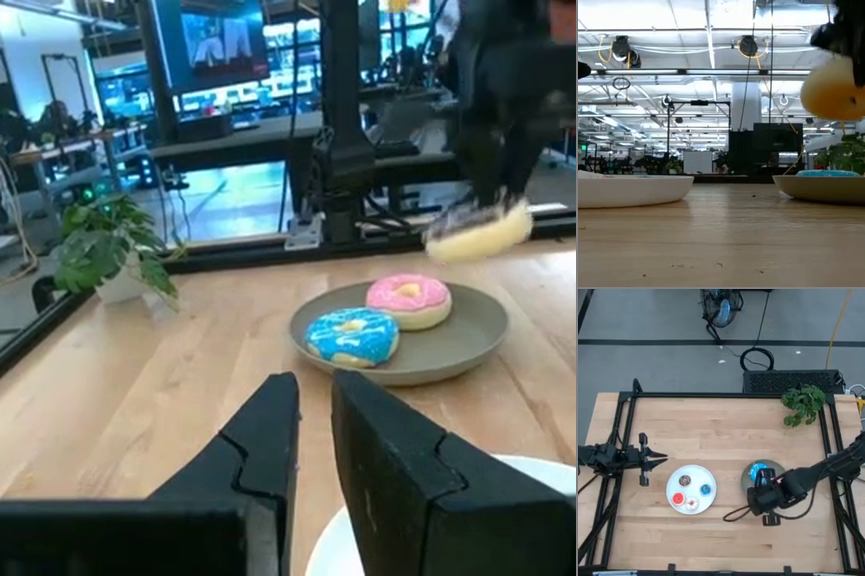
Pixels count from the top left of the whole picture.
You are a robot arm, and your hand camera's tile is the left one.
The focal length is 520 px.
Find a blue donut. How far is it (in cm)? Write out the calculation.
Position in the image: (352, 335)
Edges: (304, 337), (397, 337)
Size in the image = 397 - 304 = 93 px
True size ≈ 8.0 cm
Distance = focal length * true size / size in the image = 520 * 8.0 / 93 = 44.7 cm
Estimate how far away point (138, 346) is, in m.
0.563
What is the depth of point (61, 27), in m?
4.105
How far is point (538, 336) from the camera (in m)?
0.463
